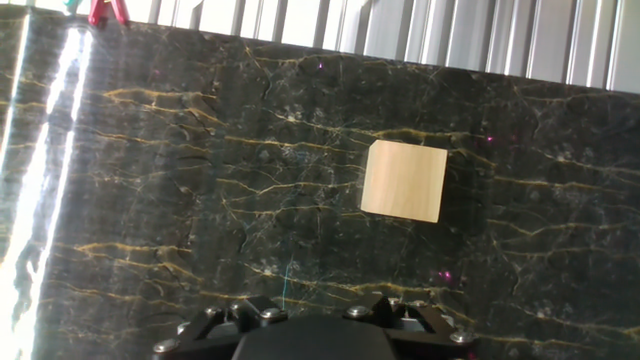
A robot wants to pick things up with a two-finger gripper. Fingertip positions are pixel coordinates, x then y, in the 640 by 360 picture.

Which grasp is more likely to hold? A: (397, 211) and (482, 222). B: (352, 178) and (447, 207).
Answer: B

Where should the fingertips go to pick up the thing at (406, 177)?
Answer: [[357, 175], [445, 189]]

